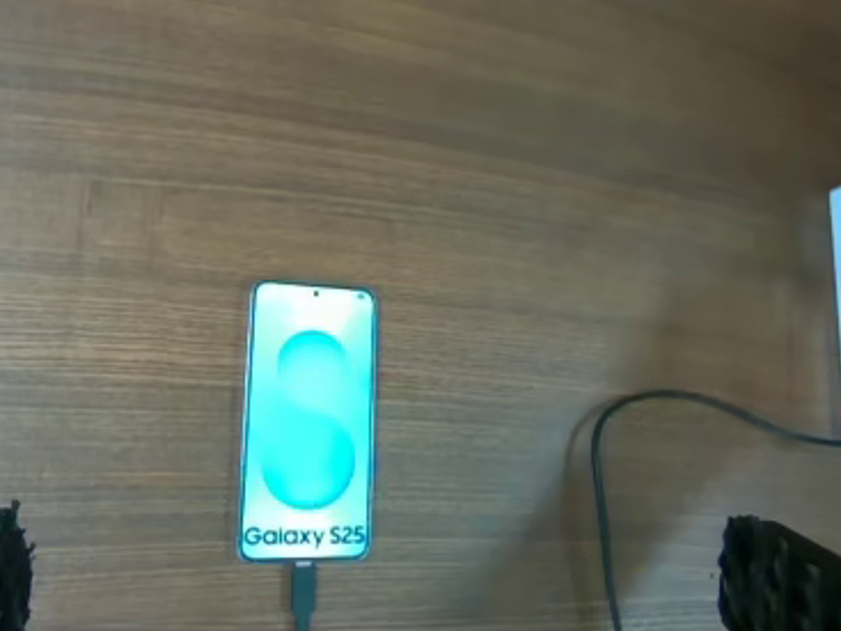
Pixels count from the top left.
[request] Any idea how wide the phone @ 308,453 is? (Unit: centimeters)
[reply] 6.9 cm.
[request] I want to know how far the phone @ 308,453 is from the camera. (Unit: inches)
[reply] 15.6 in.
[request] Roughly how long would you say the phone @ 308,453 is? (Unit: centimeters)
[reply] 14.4 cm.
